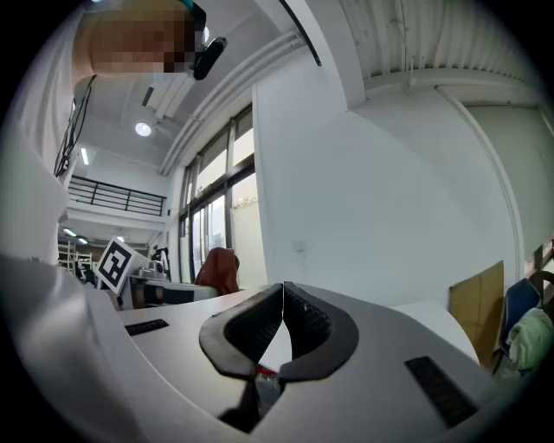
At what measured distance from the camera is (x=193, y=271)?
253.5cm

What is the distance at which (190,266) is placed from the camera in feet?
8.414

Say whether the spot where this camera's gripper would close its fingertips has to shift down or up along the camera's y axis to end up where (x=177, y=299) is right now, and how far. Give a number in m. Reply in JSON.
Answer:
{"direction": "down", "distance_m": 0.050}

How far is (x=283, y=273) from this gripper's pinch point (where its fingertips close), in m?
1.046

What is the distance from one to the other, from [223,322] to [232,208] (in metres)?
2.261

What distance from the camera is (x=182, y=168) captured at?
3975 mm

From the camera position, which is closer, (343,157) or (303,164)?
(343,157)

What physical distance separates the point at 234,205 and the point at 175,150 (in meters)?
3.782

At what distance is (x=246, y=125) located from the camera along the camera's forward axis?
8.575 ft

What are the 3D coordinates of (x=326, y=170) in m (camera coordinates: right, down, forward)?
(0.367, -0.393, 1.001)

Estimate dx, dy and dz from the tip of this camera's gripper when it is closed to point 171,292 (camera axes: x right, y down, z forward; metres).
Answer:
(-0.131, 0.040, 0.017)

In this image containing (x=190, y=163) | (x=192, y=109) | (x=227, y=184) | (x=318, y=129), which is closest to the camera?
(x=318, y=129)

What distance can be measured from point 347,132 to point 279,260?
49.53 inches

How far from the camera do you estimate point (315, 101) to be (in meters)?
1.159

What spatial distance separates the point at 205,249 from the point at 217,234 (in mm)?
503

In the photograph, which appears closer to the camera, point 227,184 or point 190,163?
point 227,184

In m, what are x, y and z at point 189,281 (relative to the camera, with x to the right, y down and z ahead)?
(-2.243, 1.542, 2.611)

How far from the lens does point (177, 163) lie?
153.13 inches

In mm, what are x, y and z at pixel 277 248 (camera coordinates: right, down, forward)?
(-37, 270, 1134)

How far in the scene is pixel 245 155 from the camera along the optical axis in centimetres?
228.7

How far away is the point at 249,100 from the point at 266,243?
3.583 m

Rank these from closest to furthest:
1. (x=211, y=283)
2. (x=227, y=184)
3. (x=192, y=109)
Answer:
(x=211, y=283) < (x=227, y=184) < (x=192, y=109)

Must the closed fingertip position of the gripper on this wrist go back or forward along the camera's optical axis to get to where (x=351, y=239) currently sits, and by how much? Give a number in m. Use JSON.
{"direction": "forward", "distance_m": 0.729}

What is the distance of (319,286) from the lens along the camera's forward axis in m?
0.891

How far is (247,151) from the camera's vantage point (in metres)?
2.285

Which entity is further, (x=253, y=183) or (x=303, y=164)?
(x=253, y=183)

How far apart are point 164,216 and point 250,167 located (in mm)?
3973
